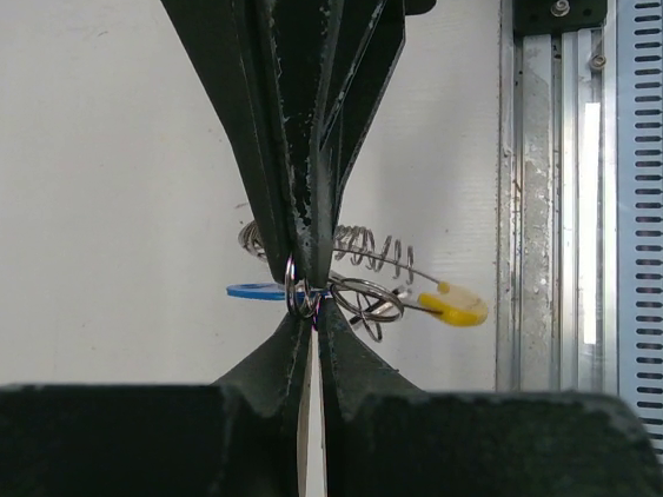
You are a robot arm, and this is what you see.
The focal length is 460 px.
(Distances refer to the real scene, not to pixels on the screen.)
The estimated distance from the spot at pixel [309, 230] to the spot at pixel [154, 251] is 0.40 m.
Between the spot at pixel [550, 246] and the spot at pixel [346, 362], the object deeper in the scene is the spot at pixel [550, 246].
The distance from the spot at pixel [424, 193] to the spot at pixel [346, 362] is 0.33 m.
The spot at pixel [154, 251] appears at a camera distance of 0.46 m.
In this image, the depth of the spot at pixel [515, 5] is roughly 0.39 m.
Going straight from the spot at pixel [550, 246] to the spot at pixel [168, 286] covers 0.35 m.
